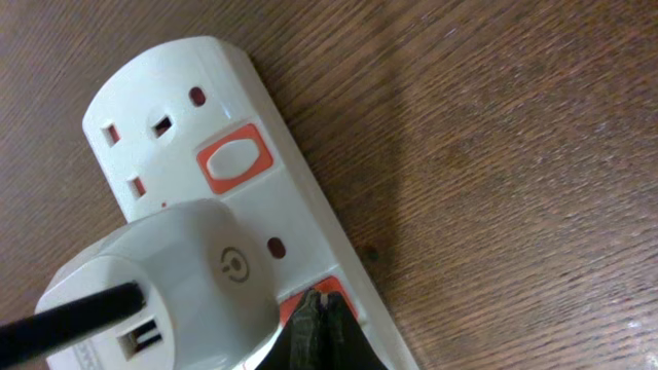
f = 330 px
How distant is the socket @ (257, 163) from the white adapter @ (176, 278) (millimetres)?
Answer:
That's roughly 42 mm.
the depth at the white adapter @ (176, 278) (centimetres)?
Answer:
Approximately 7.6 cm.
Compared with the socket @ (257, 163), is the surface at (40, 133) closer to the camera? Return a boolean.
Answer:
false
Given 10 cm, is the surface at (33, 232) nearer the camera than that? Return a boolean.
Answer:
false
